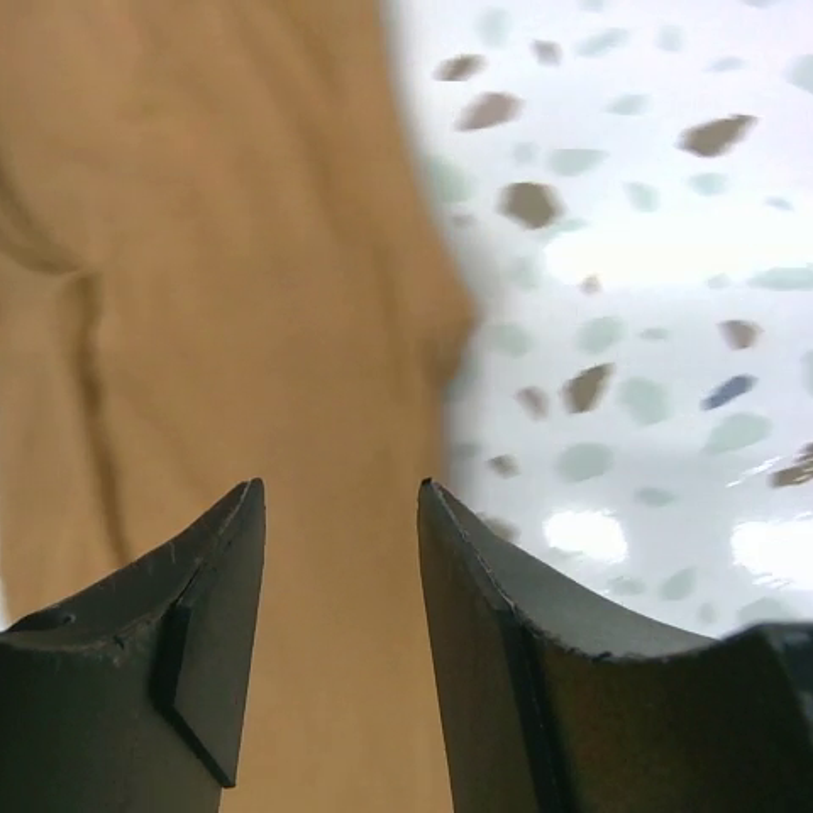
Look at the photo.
How far should the hand move laterally to line up with the tan cloth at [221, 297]? -> Left: 2.2 in
After going 10 in forward, am I still short of the tan cloth? -> Nope
